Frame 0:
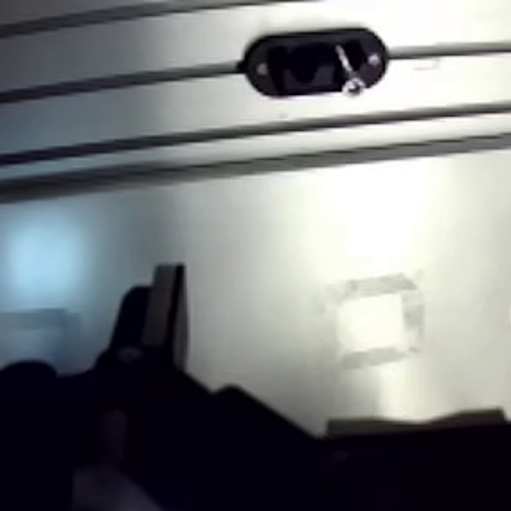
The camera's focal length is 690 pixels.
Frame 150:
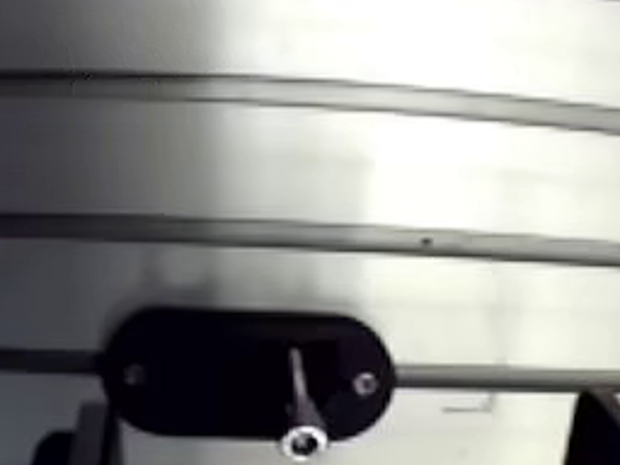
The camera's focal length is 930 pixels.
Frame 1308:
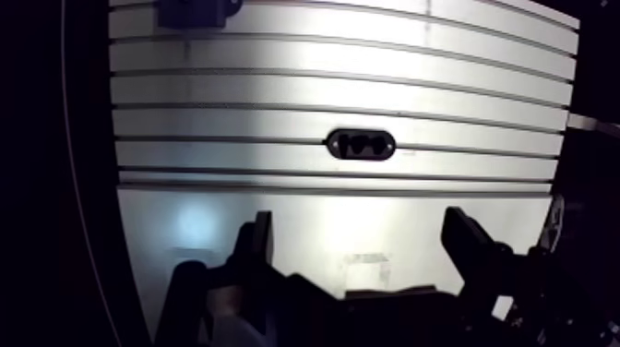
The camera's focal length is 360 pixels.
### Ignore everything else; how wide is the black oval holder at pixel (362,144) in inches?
1.8

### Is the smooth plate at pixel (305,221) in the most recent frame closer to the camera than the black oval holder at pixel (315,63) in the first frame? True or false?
False

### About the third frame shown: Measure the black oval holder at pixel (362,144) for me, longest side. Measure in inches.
4.3

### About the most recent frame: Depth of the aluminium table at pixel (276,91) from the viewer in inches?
19.2

